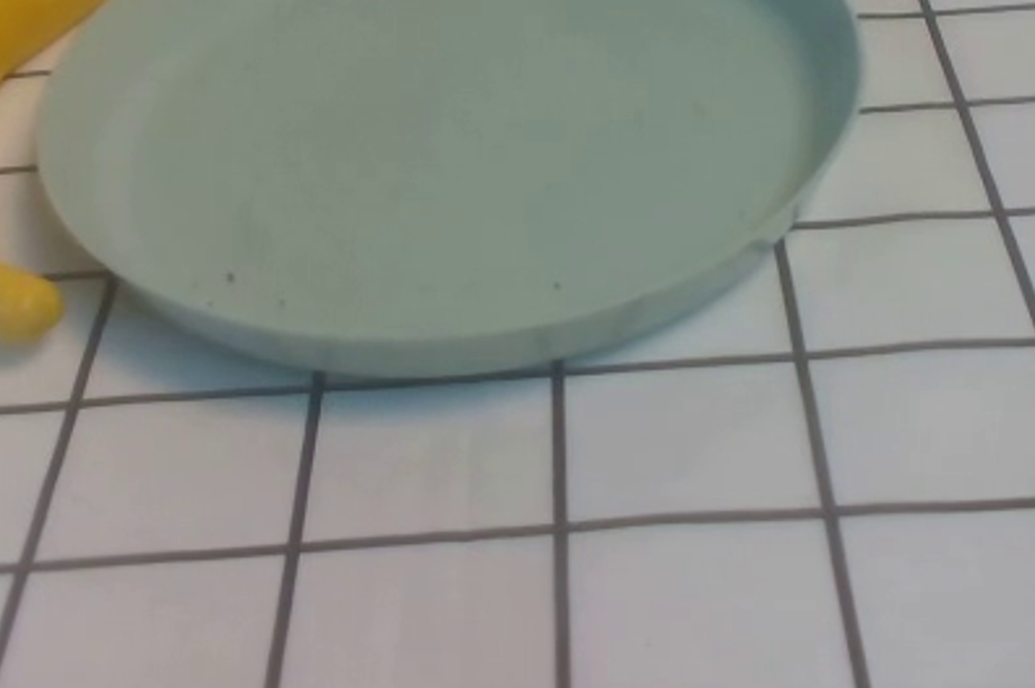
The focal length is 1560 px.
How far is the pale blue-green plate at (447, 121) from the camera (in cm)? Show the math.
True span ~ 18.1 cm
Edges: (39, 147), (856, 96)
Apparent span = sqrt((856 - 39)**2 + (147 - 96)**2) = 819 px
Distance from the camera = focal length * true span / apparent span = 1560 * 18.1 / 819 = 34.5 cm
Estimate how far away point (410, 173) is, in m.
0.355
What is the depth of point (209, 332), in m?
0.306
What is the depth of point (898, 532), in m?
0.280
